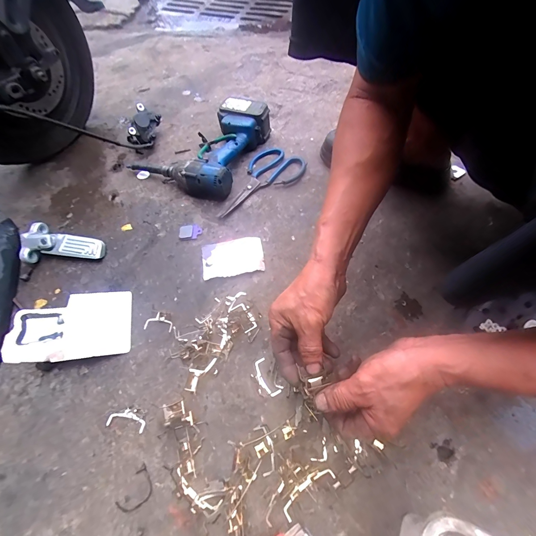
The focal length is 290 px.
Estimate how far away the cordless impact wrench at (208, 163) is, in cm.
62.9
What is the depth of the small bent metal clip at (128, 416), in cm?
39.1
